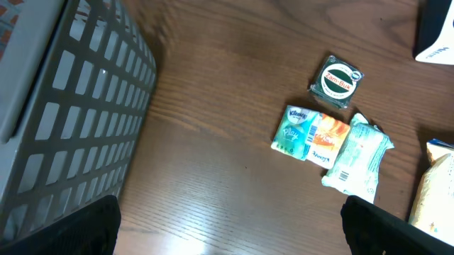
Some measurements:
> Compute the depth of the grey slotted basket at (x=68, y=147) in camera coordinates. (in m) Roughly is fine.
0.19
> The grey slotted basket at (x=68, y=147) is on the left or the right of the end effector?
left
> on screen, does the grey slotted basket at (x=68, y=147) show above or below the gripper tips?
above
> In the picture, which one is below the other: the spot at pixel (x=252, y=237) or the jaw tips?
the spot at pixel (x=252, y=237)
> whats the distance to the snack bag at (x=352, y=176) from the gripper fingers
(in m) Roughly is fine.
0.32
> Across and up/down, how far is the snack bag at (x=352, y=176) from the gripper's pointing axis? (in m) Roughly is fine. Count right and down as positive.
(0.19, 0.15)
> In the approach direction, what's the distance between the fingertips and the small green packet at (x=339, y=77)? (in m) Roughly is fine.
0.29
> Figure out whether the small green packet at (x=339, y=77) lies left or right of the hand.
right
